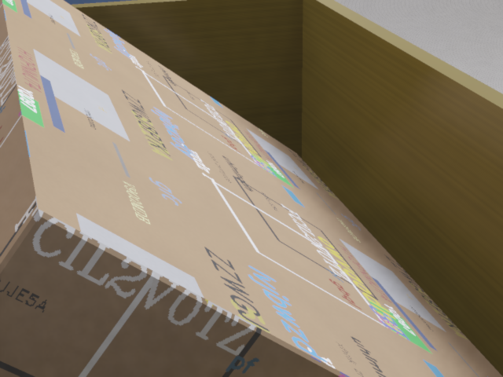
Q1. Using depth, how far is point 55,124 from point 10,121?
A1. 11 mm

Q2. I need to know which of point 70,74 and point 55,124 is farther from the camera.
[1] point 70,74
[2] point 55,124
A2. 1

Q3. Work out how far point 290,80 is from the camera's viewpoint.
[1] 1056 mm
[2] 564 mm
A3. 2

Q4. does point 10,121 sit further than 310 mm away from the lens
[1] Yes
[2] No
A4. 2

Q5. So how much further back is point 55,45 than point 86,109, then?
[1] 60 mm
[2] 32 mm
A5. 1

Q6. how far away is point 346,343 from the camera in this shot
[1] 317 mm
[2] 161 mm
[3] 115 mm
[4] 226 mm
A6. 4

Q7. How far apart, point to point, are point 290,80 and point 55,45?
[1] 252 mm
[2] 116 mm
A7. 1

